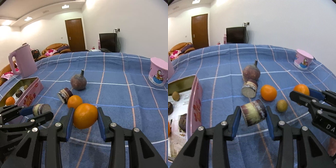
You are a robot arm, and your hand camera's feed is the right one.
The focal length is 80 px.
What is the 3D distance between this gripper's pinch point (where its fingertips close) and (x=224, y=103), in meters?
0.070

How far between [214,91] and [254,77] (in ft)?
0.379

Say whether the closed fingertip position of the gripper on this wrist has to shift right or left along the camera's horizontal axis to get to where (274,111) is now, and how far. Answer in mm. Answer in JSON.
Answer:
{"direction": "right", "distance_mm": 46}

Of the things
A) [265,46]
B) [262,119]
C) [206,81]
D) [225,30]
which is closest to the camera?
[262,119]

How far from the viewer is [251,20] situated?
1209 millimetres

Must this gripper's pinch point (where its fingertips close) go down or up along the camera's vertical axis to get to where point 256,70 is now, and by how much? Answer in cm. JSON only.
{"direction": "up", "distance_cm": 8.0}

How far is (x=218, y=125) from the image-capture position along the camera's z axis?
0.070 metres

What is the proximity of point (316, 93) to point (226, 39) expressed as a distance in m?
2.231

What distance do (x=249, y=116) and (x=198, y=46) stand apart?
4.511 metres

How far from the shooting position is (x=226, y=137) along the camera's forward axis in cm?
6.2

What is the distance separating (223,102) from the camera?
163 mm

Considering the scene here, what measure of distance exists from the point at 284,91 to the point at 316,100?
0.396ft

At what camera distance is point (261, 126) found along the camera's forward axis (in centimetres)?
12.9

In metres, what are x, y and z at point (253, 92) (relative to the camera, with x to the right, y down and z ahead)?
(0.002, 0.019, 0.170)

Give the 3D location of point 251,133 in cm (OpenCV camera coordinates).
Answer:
(-0.2, 8.5, 11.7)

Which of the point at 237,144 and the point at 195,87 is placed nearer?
the point at 237,144

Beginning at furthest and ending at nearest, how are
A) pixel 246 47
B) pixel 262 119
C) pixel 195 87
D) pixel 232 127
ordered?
pixel 246 47 > pixel 195 87 > pixel 262 119 > pixel 232 127

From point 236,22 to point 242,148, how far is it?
2202 millimetres

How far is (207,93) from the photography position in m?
0.181

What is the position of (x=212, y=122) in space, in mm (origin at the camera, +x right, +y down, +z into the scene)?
(-75, 73, 123)

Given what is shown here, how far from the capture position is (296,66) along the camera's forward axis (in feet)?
1.188

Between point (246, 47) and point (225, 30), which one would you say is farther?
point (225, 30)

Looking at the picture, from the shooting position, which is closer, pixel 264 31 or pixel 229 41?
pixel 264 31

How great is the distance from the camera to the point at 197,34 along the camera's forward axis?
2632 mm

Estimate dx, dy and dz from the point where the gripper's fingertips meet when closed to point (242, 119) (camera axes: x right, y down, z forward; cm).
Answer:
(-2.0, 2.5, 0.8)

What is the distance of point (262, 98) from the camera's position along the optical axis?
0.183 metres

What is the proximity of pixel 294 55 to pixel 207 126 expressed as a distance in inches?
20.17
